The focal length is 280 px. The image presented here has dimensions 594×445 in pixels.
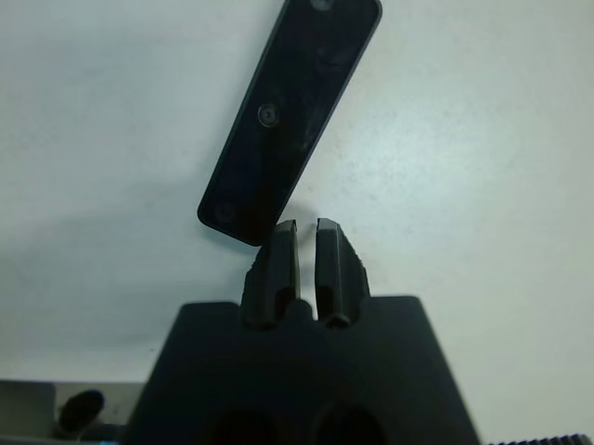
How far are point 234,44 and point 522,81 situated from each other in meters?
0.113

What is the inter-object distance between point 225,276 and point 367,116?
9.2 cm

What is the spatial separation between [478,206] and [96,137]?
0.528ft

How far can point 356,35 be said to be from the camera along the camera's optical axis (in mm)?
90

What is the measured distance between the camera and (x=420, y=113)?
0.360ft

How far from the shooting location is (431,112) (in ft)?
0.360

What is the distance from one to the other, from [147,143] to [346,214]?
84 mm

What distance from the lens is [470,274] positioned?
0.457 ft

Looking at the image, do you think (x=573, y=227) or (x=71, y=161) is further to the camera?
(x=573, y=227)

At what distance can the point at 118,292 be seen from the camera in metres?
0.125

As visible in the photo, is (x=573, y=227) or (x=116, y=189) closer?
(x=116, y=189)

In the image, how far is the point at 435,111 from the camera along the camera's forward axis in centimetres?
11.0

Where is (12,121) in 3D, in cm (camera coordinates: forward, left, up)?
(9.8, 10.9, 4.3)

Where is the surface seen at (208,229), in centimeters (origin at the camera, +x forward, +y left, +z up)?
(11.8, 4.2, 0.4)

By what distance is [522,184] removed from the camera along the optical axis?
0.407 ft

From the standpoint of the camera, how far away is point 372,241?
12.8 cm

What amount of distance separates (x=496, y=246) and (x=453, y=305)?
0.037 meters

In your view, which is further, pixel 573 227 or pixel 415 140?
pixel 573 227

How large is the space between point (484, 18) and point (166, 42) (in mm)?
115

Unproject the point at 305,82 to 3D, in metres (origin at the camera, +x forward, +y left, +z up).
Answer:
(0.096, 0.000, 0.054)

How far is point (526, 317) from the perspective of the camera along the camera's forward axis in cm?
15.3
